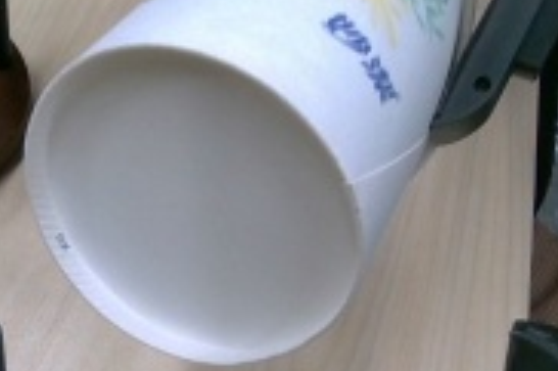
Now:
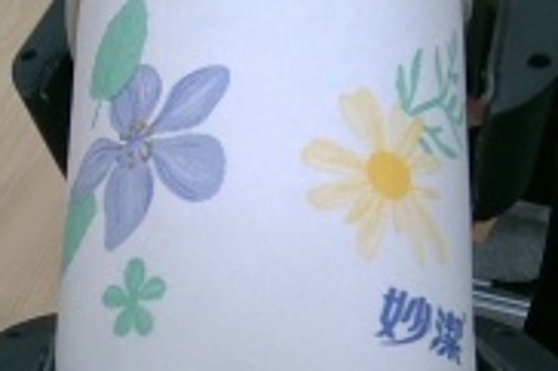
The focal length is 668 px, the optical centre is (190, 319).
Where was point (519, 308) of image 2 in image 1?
out of view
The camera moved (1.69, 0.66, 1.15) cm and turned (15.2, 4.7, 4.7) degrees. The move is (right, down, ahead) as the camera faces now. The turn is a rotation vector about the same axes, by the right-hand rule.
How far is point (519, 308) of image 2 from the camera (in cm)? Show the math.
In image 1: out of view, so can't triangulate
Estimated depth: about 131.3 cm
